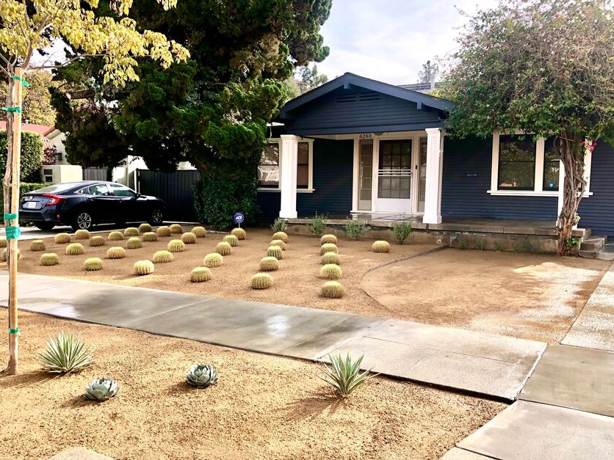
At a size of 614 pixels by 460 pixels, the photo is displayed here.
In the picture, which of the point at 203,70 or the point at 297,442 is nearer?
the point at 297,442

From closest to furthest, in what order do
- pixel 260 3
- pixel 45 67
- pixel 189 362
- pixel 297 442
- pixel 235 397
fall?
pixel 297 442 < pixel 235 397 < pixel 189 362 < pixel 45 67 < pixel 260 3

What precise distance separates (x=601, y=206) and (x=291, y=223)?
26.5 feet

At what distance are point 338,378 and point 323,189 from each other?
13.8 meters

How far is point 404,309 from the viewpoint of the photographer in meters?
6.64

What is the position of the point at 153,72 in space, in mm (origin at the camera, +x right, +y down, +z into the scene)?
(-3986, -4072, 14234)

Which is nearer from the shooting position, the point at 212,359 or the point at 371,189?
the point at 212,359

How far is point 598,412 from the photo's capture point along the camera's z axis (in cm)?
353

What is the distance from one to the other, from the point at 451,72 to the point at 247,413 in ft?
34.5

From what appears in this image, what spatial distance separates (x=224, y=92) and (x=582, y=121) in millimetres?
8828

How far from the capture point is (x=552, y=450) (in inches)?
119

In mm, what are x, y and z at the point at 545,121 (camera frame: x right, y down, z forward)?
(4462, -2033, 10047)

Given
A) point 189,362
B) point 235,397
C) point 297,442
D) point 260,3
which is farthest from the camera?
point 260,3

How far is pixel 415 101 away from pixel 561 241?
16.0 feet

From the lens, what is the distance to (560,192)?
1281 cm

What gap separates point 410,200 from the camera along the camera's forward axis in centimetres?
1613

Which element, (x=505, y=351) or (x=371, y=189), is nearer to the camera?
(x=505, y=351)

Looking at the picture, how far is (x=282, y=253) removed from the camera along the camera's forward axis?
10.9m

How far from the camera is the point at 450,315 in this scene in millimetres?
6290

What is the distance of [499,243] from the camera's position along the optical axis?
12070mm

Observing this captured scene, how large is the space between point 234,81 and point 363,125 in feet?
13.4

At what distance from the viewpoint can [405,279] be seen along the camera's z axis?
8.62 m

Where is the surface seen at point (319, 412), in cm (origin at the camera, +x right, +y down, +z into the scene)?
(8, 124, 364)
